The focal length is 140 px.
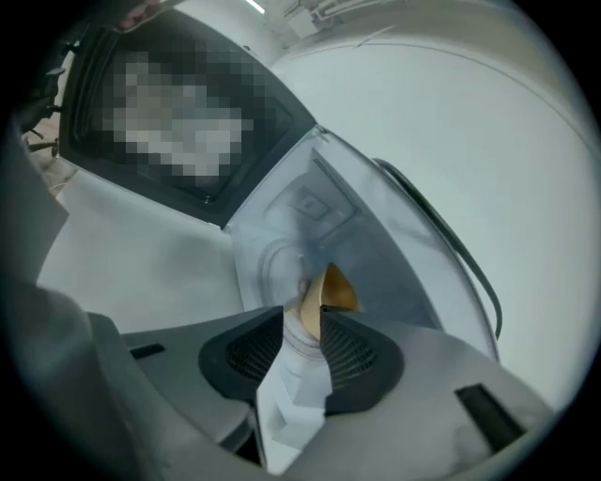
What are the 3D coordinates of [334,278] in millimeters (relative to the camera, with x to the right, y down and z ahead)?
(89, 107, 358)

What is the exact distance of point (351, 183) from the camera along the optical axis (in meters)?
0.137

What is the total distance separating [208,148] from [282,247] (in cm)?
22.3

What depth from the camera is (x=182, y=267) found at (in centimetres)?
16.5

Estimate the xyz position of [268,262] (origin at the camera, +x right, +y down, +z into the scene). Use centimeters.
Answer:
(-5.7, 4.3, 24.0)

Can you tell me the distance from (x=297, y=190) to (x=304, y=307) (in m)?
0.225

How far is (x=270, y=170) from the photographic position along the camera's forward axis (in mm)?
201

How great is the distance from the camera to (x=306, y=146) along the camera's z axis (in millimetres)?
186

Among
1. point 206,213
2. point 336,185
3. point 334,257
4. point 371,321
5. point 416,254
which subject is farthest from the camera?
point 334,257

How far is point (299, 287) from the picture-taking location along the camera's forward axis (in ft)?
0.905

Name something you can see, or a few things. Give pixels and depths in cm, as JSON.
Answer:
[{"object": "container", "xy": [336, 287], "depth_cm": 36.0}]

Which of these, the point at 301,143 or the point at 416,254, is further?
the point at 301,143

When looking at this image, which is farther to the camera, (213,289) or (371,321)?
(213,289)

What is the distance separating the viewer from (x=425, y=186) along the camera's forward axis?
33.2 cm

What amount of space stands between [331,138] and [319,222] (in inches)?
9.93

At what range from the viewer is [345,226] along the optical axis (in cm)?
40.8

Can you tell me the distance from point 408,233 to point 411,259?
0.021 m

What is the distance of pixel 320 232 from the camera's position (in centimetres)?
42.5
